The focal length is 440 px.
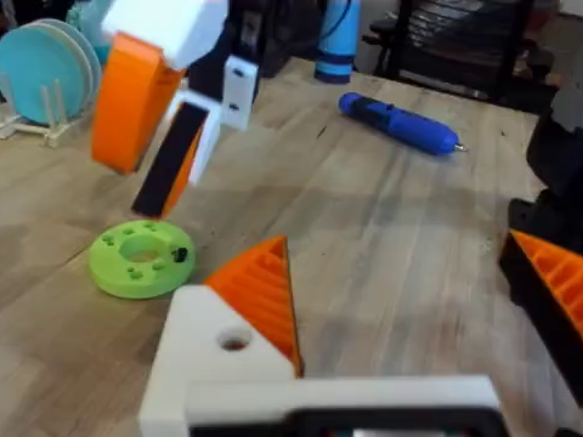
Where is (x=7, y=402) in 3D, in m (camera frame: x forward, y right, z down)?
(0.286, -0.183, 0.119)

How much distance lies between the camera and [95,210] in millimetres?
459

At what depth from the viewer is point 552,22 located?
1.75 metres

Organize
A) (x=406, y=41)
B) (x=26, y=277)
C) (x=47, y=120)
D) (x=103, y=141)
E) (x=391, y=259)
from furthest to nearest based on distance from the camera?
1. (x=406, y=41)
2. (x=47, y=120)
3. (x=391, y=259)
4. (x=26, y=277)
5. (x=103, y=141)

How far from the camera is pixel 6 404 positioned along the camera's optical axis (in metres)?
0.28

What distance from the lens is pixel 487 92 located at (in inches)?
64.28

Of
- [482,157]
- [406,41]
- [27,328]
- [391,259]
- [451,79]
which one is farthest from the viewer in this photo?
[406,41]

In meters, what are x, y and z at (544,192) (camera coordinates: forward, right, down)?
(0.443, 0.255, -0.026)

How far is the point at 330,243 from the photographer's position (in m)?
0.46

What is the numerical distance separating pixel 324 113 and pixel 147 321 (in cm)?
50.3

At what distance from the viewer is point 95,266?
370 millimetres

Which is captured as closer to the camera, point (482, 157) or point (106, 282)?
point (106, 282)

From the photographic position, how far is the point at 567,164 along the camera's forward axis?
0.39 m

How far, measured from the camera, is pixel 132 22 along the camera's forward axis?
20.0 centimetres

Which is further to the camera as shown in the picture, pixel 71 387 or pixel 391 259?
pixel 391 259

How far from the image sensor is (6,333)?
0.33m

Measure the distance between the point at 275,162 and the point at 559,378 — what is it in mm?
391

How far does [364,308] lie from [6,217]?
35.6 cm

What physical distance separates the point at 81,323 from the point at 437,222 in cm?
38.2

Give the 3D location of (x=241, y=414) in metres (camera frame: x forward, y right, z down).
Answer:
(0.086, -0.010, 0.038)

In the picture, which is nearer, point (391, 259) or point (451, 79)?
point (391, 259)

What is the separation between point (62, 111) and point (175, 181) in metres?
0.37

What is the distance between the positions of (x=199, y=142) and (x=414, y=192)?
0.34 metres
